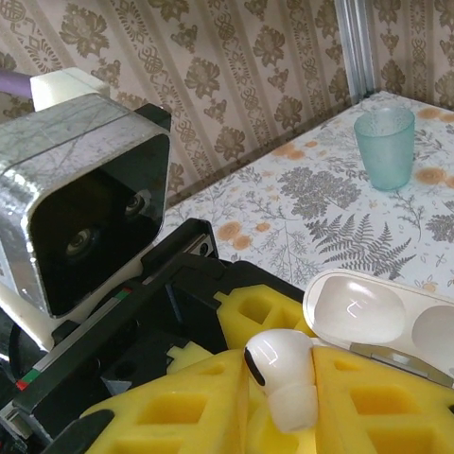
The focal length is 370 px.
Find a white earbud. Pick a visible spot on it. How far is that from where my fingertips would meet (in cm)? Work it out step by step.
Where the fingertips would meet: at (279, 367), depth ≈ 9.3 cm
White earbud: at (277, 354), depth ≈ 7.9 cm
Forward = object depth − fingertip depth = 7.9 − 9.3 = -1.4 cm
Right of the fingertips ≈ -0.1 cm
Down from the fingertips ≈ -0.8 cm
Straight-line distance = √(forward² + right² + down²) = √((-1.4)² + (-0.1)² + (-0.8)²) = 1.6 cm
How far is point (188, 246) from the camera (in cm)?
15.4
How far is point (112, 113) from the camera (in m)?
0.085
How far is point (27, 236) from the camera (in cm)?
6.7
